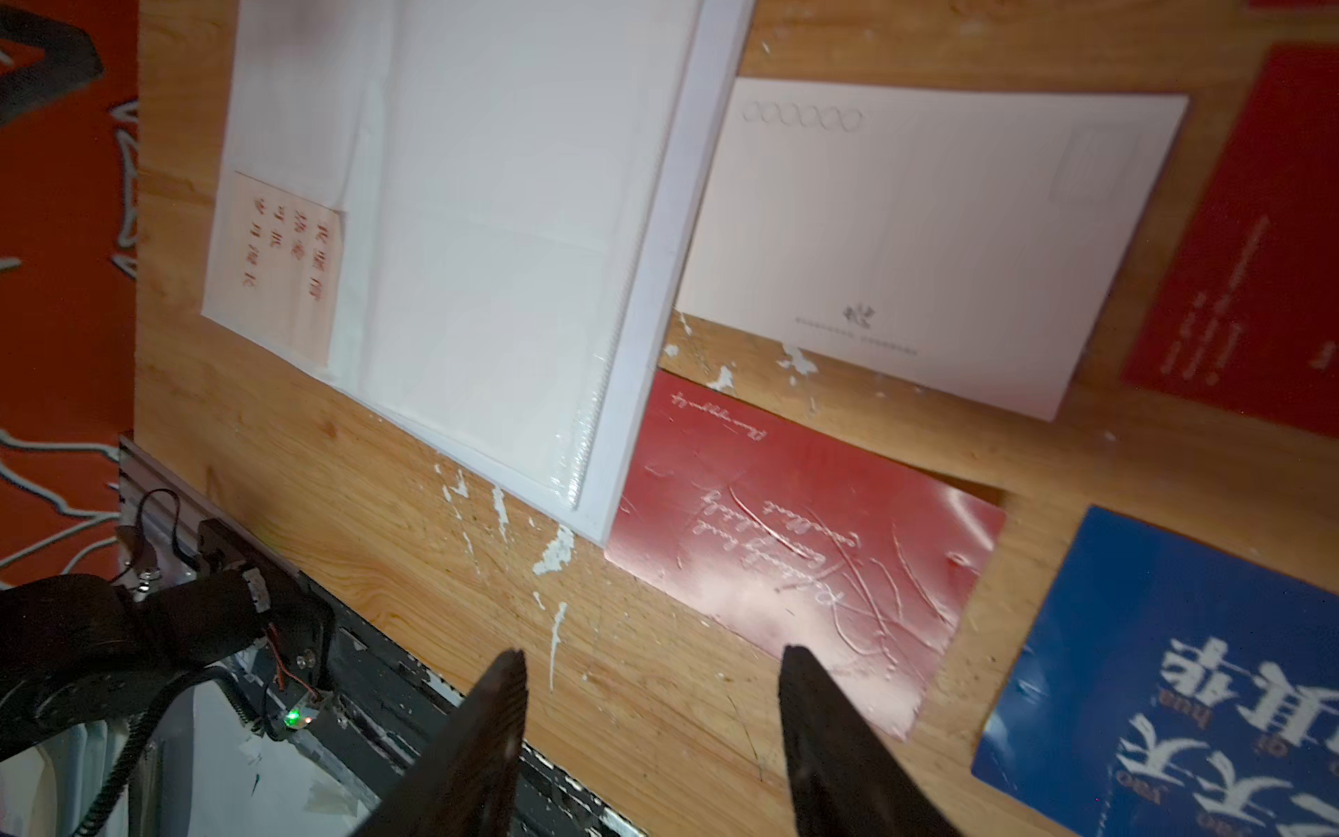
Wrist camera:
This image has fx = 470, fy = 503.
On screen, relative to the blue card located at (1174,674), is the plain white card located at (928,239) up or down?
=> up
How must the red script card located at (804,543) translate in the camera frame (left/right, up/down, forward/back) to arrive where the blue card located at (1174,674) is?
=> 4.0 inches right / 1.0 inches down / 1.9 inches back
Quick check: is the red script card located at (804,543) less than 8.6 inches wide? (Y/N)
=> Y
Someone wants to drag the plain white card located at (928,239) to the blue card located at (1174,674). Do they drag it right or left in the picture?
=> right
